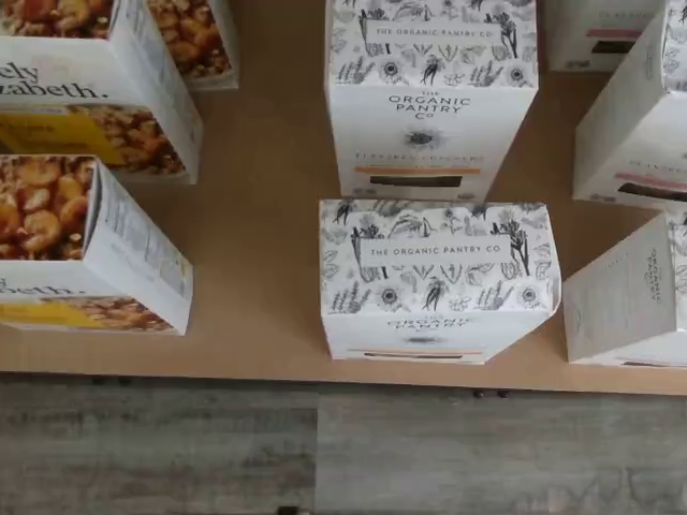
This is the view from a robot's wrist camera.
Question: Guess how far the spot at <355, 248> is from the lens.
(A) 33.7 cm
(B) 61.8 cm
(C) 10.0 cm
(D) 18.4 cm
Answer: (A) 33.7 cm

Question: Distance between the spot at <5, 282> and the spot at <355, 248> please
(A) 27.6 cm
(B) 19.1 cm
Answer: (B) 19.1 cm

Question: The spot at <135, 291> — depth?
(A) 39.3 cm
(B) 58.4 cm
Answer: (A) 39.3 cm

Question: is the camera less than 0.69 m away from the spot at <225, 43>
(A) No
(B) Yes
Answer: (B) Yes

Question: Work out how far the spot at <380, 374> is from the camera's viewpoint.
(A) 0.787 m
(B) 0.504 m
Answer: (B) 0.504 m

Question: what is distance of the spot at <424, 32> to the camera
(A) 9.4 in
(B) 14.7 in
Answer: (B) 14.7 in

